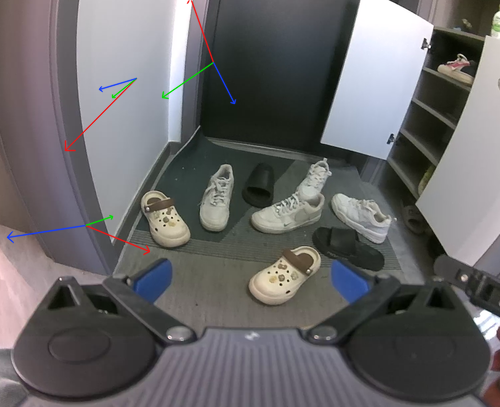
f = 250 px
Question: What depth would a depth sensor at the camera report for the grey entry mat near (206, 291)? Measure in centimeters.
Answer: 64.0 centimeters.

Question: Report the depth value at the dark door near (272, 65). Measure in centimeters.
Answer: 107.3 centimeters.

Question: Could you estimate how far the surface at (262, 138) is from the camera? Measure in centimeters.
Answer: 132.5 centimeters.

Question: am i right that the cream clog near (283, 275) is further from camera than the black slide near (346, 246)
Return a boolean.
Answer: False

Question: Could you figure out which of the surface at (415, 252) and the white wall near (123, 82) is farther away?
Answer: The surface at (415, 252).

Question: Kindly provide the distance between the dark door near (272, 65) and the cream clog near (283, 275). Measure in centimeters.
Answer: 97.1 centimeters.

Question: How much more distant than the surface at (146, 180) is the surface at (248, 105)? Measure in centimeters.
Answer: 34.1 centimeters.

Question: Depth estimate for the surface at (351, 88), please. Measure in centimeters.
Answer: 93.6 centimeters.

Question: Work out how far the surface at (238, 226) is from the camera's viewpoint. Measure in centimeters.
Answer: 85.3 centimeters.

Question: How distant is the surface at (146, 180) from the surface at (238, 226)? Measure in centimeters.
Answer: 38.6 centimeters.

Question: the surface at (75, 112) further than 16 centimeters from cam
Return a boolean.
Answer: True

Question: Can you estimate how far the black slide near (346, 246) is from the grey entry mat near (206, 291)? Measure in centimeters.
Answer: 48.3 centimeters.

